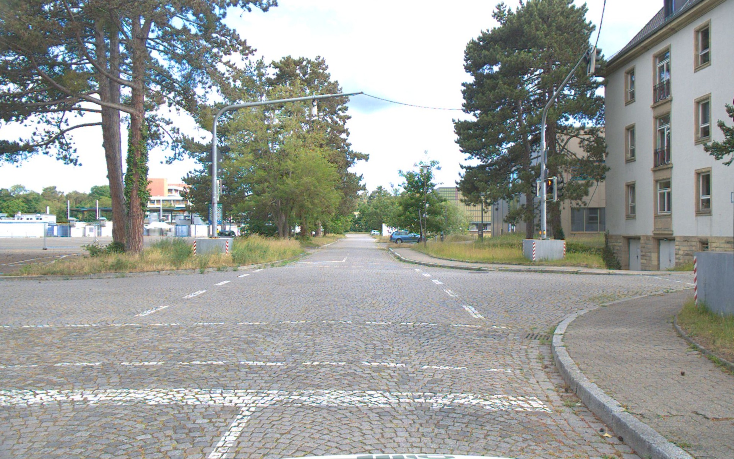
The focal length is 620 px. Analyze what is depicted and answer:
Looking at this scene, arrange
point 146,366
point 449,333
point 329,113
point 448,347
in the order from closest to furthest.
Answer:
point 146,366 < point 448,347 < point 449,333 < point 329,113

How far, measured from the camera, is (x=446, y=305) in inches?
486

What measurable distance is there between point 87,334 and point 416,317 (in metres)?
5.30

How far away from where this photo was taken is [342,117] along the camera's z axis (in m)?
69.8

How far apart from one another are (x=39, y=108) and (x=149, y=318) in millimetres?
17784

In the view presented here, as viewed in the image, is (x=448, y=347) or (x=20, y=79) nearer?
(x=448, y=347)

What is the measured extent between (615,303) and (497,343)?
4.95 metres

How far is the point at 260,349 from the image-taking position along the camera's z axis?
308 inches

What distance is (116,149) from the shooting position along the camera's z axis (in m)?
26.8

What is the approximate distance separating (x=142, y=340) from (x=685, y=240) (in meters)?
31.1

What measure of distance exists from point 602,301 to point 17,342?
1127cm

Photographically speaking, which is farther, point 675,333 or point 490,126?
point 490,126

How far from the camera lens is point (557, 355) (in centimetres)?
788

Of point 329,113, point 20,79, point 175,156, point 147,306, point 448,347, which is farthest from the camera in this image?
point 329,113

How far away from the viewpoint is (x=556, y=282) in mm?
17593

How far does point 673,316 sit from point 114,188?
22.8 metres

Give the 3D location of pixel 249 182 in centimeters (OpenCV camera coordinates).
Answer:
(-1128, -378, 5641)

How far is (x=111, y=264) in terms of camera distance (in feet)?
70.6

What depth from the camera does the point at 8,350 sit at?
27.3ft

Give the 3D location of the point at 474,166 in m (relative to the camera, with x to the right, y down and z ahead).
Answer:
(7.21, -4.05, 43.86)

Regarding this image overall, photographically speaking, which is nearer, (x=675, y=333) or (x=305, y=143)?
(x=675, y=333)

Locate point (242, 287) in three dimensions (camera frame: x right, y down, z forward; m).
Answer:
(-3.44, 1.56, 16.24)

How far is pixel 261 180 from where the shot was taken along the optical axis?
57.2m
